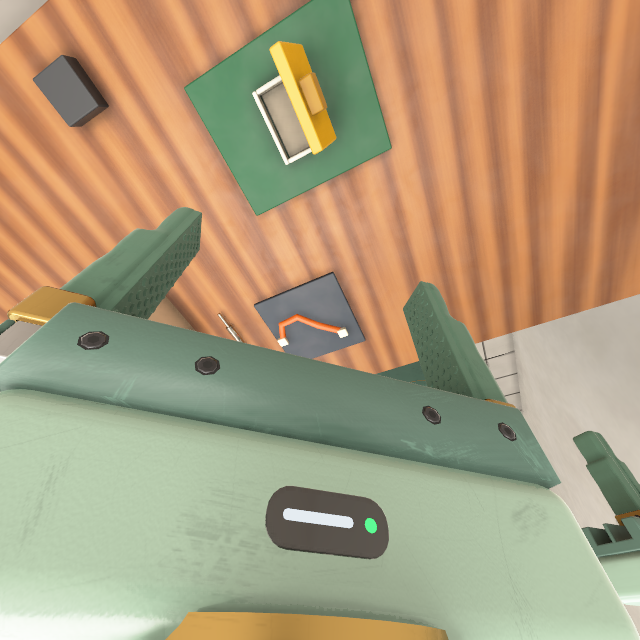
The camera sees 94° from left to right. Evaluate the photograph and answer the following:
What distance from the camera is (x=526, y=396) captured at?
1.723m

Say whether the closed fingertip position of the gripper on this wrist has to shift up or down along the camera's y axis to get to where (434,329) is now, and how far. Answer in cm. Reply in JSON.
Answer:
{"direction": "down", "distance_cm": 3.2}

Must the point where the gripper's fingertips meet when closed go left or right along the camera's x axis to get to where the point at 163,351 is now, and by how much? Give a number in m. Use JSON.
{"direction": "left", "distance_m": 0.027}

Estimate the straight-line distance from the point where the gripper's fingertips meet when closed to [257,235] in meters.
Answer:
0.322

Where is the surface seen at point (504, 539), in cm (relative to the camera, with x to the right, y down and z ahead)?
(3.2, 3.8, 5.1)

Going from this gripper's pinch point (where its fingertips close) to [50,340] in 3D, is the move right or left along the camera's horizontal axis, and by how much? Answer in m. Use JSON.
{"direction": "left", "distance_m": 0.044}

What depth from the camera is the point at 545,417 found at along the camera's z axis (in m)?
1.540

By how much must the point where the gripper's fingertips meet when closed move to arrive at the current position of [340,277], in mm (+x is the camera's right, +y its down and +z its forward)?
(37, -41, 329)

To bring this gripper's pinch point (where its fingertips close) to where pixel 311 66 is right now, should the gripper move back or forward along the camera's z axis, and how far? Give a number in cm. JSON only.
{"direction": "forward", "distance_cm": 17.6}

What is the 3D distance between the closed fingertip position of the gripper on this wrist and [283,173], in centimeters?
29.2

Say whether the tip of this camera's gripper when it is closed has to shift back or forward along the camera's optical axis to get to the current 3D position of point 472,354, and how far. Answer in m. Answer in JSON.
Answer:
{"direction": "back", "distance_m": 0.035}

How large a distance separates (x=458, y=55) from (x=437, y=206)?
15.9 centimetres

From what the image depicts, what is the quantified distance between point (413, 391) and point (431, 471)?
0.062 ft

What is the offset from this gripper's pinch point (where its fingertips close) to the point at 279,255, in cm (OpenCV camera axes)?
(-6.0, -7.3, 31.0)

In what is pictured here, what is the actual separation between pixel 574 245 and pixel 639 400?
2.216 feet

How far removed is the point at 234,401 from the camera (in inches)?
2.15

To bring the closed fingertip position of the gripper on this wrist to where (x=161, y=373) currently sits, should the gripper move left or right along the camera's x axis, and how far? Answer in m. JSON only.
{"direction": "left", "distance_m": 0.026}

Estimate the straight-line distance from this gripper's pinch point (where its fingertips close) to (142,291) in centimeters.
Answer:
8.0

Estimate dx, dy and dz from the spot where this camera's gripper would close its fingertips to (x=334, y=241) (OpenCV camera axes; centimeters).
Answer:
(2.5, -9.1, 29.5)

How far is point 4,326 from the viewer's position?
62mm
